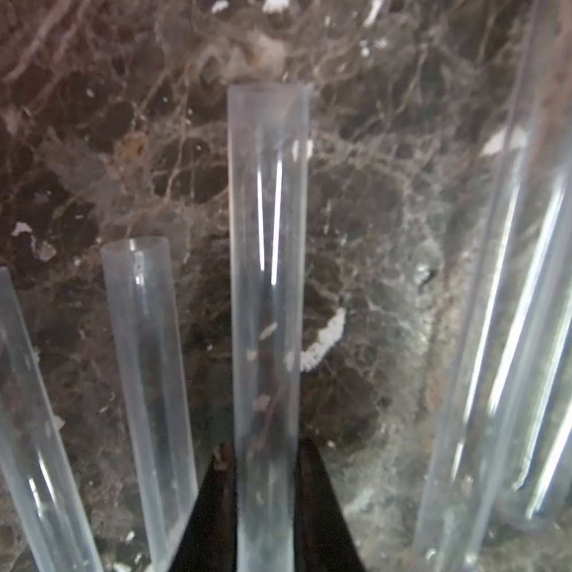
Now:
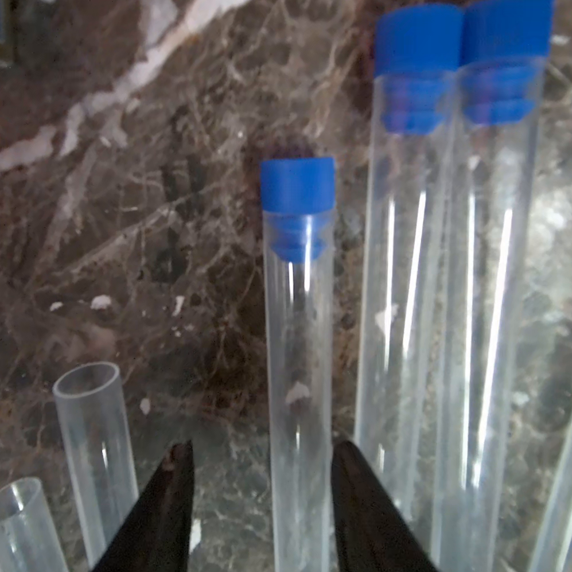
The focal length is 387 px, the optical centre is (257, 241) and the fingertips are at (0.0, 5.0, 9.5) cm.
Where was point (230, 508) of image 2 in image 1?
[387, 296]
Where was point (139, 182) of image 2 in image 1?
out of view
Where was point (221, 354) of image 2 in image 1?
[416, 83]
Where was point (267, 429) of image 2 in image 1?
[455, 194]
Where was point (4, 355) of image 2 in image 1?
[145, 71]
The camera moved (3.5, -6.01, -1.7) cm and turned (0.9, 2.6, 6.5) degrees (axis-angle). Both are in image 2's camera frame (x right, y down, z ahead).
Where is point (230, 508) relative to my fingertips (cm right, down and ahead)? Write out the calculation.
Match in image 1: (387, 296)
Lens distortion: small
With the camera's turn undone = (387, 296) rotated by (-0.9, -2.6, -6.5) degrees = (374, 287)
Disparity in y = 287 - 508 = -221 px
Pixels from centre = 287 - 241 = 46 px
Depth = (focal length * move down - pixels from centre * move ahead) / disparity = (387 * (-6.01) - 46 * (-1.7)) / (-221) = (-2325.87 - (-78.2)) / (-221) = -2247.67 / (-221) = 10.2 cm
Right of the camera ~ -0.7 cm
Down from the camera ~ 6.6 cm
From the fingertips = (right, down, depth) - fingertips = (-0.7, 6.6, 10.2) - (0.0, 5.0, 9.5) = (-0.7, 1.6, 0.7) cm
Between the fingers? maybe
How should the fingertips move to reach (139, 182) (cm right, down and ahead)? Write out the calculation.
Match in image 1: out of view, so can't triangulate
Depth by eye ~ 9.2 cm
Right of the camera = (x - centre x) * depth / focal length = (139 - 257) * 9.2 / 387 = -2.8 cm
Down from the camera = (y - centre y) * depth / focal length = (182 - 241) * 9.2 / 387 = -1.4 cm
From the fingertips = (right, down, depth) - fingertips = (-2.8, -1.4, 9.2) - (0.0, 5.0, 9.5) = (-2.8, -6.4, -0.3) cm
Between the fingers? no
